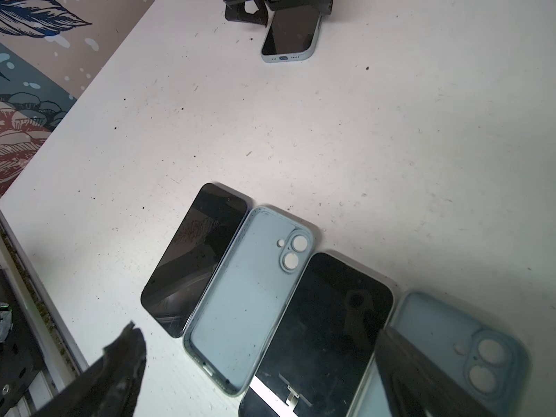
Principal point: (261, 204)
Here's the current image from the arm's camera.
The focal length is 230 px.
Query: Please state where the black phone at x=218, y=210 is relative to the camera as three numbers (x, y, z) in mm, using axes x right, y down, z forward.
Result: (-48, 6, 259)
